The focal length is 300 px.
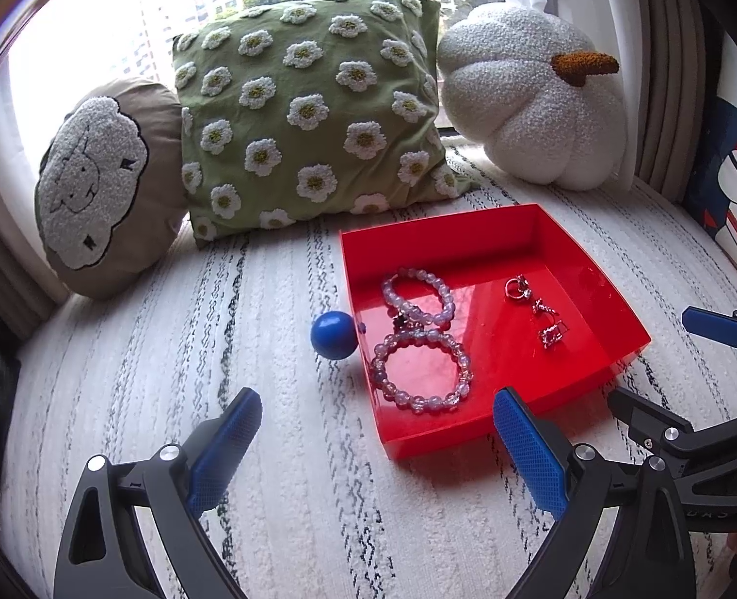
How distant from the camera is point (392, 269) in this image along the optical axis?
0.920 ft

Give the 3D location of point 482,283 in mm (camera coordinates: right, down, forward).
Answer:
(106, -15, 265)

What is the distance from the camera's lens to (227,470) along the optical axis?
0.071 meters

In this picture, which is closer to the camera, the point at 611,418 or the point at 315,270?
the point at 611,418

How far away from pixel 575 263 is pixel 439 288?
132mm

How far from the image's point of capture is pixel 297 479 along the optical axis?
0.171 metres

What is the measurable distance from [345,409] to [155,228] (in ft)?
1.191

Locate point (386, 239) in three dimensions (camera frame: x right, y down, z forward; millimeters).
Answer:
(16, -53, 260)

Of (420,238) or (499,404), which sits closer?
(499,404)

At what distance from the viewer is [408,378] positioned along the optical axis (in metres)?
0.211

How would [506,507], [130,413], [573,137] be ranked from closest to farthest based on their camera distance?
[506,507], [130,413], [573,137]

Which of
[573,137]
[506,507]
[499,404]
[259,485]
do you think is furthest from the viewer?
[573,137]

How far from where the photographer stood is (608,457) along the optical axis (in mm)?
139

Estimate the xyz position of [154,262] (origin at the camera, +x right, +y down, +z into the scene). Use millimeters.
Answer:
(-324, -59, 366)

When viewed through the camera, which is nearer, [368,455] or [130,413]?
[368,455]

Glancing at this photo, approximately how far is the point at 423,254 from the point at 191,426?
0.260 meters

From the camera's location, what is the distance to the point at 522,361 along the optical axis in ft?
0.675

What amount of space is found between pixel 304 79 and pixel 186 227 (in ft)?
1.053

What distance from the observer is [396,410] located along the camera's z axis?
7.70 inches

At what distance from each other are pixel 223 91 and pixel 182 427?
0.379 meters

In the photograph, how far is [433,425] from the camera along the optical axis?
7.25 inches

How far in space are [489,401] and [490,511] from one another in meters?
0.079

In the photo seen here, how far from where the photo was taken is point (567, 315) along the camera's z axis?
0.226 meters
